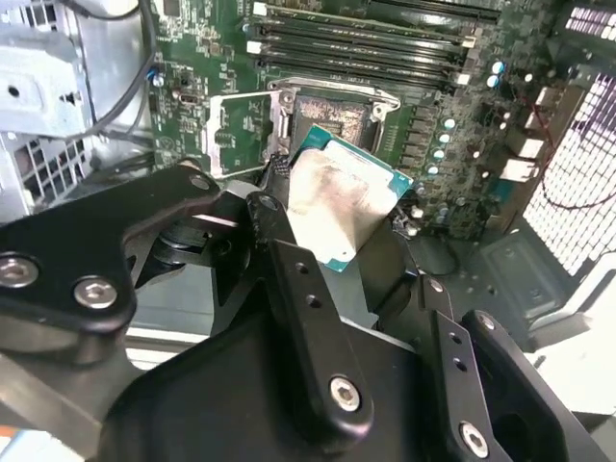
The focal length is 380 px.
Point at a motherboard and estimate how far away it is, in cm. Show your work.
Location: (426, 84)
Endpoints: (152, 119), (535, 119)
Size in pixels = 535 - 152 = 383 px
Actual size ≈ 29.6 cm
Distance = focal length * actual size / size in pixels = 380 * 29.6 / 383 = 29.4 cm
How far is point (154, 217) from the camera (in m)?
0.084
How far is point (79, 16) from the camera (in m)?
0.275
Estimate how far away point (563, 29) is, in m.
0.253
